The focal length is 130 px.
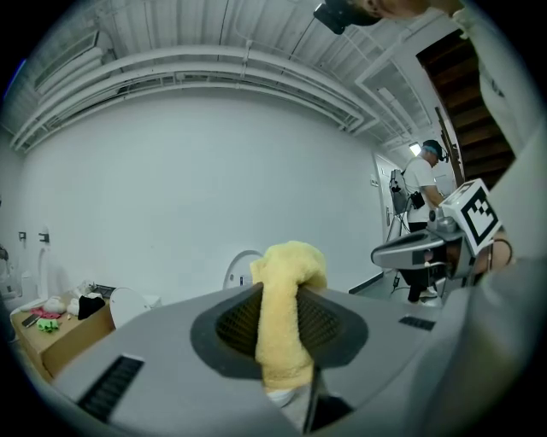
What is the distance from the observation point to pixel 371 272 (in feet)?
4.795

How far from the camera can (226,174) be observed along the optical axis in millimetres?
926

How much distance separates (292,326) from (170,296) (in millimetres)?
1088

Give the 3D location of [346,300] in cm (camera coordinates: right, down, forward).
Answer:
(4.7, 5.3, 7.0)

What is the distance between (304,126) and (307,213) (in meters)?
1.011

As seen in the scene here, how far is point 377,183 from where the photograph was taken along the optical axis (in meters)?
1.688

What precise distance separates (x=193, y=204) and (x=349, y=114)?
209.9cm

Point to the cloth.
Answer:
[286,320]

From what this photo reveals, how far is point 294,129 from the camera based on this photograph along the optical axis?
120.1 cm

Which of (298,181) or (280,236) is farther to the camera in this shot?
(298,181)

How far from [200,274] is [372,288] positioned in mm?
1975

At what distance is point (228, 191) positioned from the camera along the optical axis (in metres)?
0.920

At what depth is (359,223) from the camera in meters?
1.412

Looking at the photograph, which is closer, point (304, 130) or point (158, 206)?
point (158, 206)

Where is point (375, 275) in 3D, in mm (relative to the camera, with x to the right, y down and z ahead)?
(1472, 815, 1499)

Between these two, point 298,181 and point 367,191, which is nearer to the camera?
point 298,181

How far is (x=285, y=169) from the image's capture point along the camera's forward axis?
3.628ft

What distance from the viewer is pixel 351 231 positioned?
1347 millimetres
